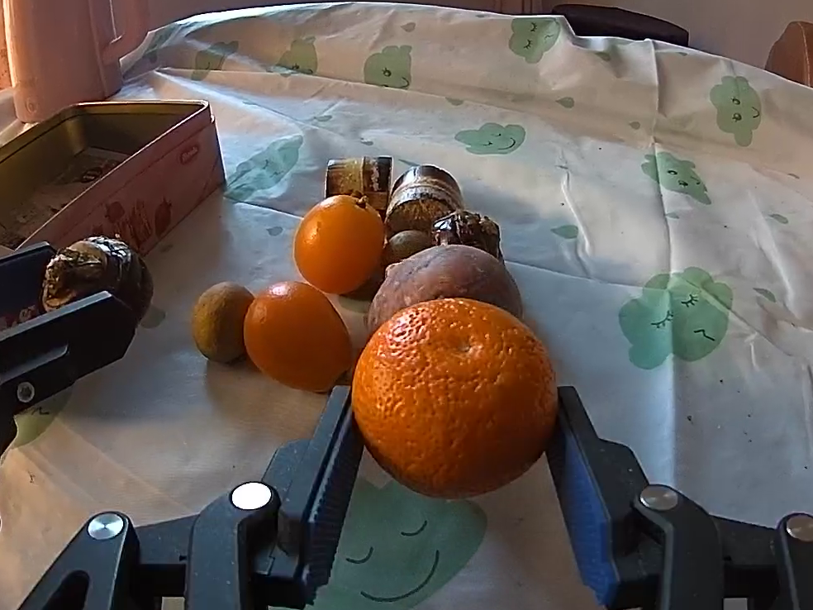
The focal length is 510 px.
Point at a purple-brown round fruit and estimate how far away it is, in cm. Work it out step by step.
Location: (445, 277)
Edge pixels: (377, 292), (513, 277)
Span in the image = sqrt((513 - 377)^2 + (292 - 277)^2) = 137 px
Actual span ≈ 4.3 cm
Distance from the camera = focal length * actual span / span in the image = 510 * 4.3 / 137 = 16.0 cm
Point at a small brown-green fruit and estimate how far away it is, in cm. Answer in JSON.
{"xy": [222, 322], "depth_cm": 16.1}
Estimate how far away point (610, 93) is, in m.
0.353
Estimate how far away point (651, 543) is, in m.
0.068
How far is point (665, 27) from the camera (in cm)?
178.2
